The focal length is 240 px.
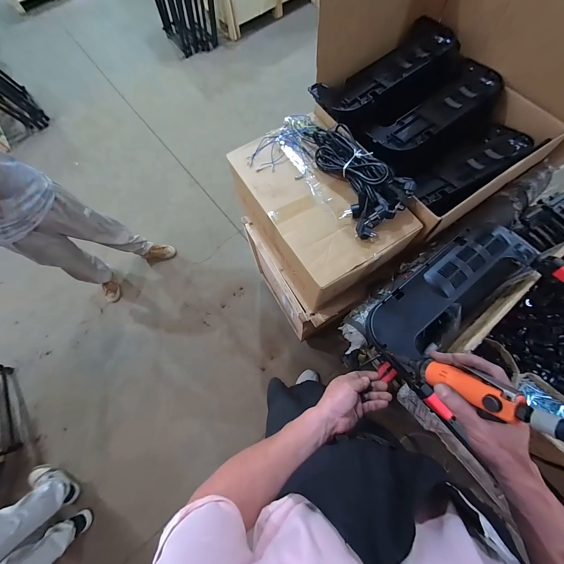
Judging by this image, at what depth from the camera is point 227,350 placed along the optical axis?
1597mm

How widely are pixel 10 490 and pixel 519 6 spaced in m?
2.919

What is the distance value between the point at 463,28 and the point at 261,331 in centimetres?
150.3

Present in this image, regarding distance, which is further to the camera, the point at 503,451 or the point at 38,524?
the point at 38,524

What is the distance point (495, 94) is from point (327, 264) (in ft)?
2.623

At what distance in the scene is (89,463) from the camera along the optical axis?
134.3cm

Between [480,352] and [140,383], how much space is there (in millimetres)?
1715

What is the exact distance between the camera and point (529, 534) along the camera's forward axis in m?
0.315

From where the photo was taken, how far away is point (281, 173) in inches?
30.01

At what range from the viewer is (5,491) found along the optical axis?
51.64 inches

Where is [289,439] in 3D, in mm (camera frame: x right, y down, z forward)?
(14, 285, 441)

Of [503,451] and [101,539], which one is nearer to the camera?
[503,451]

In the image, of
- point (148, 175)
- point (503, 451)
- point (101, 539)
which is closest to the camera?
point (503, 451)

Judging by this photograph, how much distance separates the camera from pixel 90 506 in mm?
1267

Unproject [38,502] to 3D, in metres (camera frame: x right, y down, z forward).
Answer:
(-1.062, 0.962, 1.064)

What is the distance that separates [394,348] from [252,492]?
1.320ft

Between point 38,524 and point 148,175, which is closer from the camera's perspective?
point 38,524

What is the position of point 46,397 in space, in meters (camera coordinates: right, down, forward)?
(-1.408, 0.690, 1.460)

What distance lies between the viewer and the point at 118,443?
55.15 inches

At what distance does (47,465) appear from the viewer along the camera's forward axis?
127.6 centimetres

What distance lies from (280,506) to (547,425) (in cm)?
34.6

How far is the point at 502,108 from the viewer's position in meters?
0.844

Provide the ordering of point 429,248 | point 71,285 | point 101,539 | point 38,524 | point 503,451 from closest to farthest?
point 503,451
point 429,248
point 38,524
point 101,539
point 71,285
